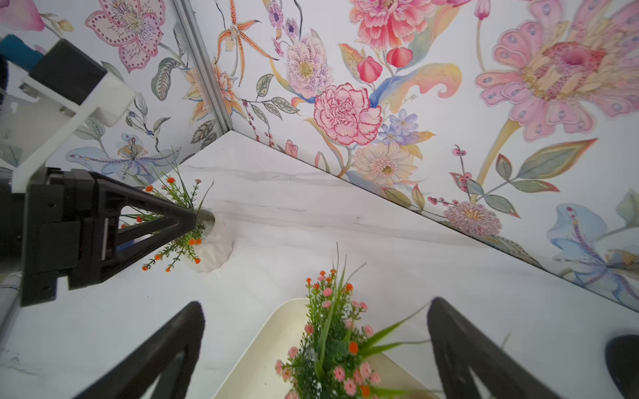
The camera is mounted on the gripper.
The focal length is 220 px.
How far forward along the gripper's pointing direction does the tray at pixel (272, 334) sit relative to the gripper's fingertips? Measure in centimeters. 13.8
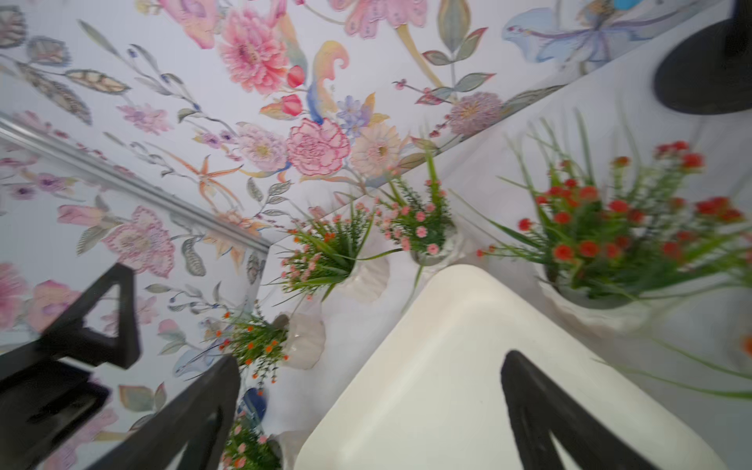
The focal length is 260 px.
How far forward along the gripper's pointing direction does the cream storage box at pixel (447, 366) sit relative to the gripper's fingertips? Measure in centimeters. 17.0
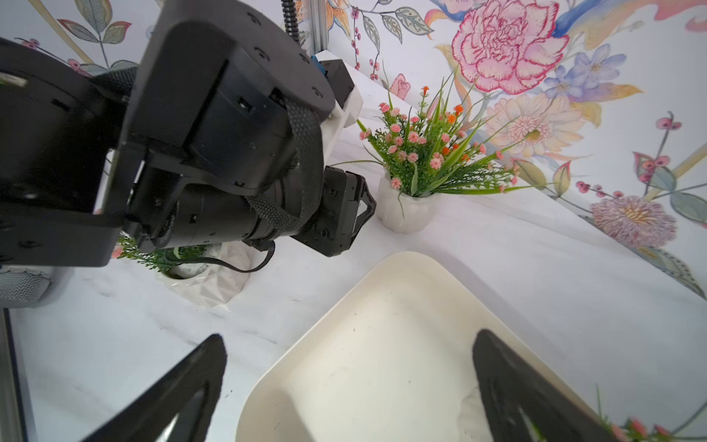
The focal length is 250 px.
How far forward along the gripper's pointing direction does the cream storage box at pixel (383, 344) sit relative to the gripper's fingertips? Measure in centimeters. 14.3
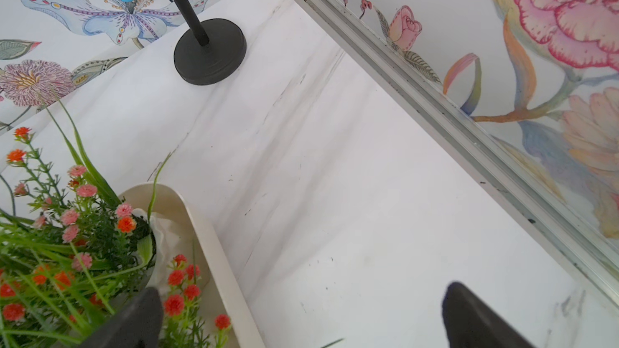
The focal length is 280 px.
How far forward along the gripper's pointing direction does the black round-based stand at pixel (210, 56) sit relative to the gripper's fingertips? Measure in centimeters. 35.5
